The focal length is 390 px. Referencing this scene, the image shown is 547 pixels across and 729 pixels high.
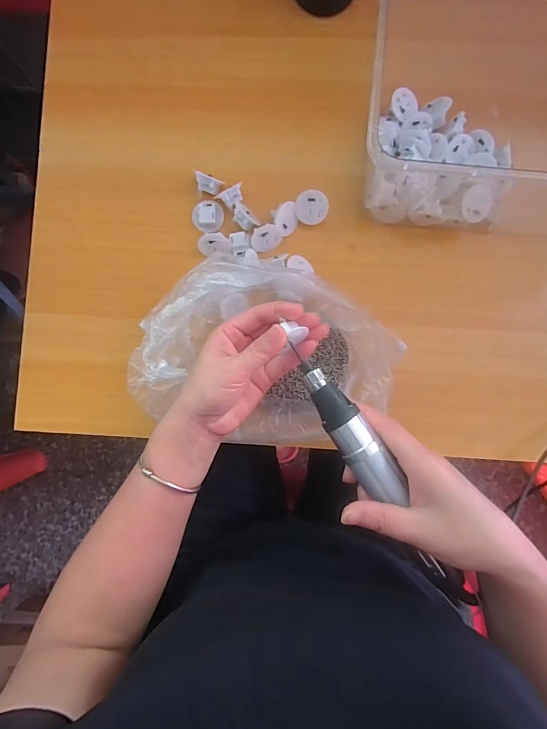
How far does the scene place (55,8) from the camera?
434 mm

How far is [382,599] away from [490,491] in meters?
0.807

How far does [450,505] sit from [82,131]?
1.651 feet

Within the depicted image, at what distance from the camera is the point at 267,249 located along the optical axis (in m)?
0.398

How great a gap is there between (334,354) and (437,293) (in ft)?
0.418

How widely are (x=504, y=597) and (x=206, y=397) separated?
0.258m

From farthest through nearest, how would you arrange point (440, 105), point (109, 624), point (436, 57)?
point (436, 57) → point (440, 105) → point (109, 624)

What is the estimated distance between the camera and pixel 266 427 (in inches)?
14.28

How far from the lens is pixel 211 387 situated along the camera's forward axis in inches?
11.74

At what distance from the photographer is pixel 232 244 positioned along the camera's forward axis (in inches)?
15.38

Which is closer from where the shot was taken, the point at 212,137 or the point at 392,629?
the point at 392,629

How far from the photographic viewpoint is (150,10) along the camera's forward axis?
440 mm

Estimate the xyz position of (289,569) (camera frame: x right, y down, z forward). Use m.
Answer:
(0.013, 0.170, 0.324)

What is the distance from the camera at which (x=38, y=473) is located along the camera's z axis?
912 mm

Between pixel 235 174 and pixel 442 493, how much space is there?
1.227 ft

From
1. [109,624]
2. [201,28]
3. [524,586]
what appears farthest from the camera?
[201,28]

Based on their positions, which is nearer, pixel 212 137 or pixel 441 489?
pixel 441 489

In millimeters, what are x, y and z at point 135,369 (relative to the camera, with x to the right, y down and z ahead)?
(-126, 4, 353)

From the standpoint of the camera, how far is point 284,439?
36.5 centimetres

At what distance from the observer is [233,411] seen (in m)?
0.323

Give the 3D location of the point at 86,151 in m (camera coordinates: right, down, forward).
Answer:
(-0.203, -0.232, 0.418)

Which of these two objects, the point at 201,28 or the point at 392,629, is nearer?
the point at 392,629

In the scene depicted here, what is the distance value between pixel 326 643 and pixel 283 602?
0.039m
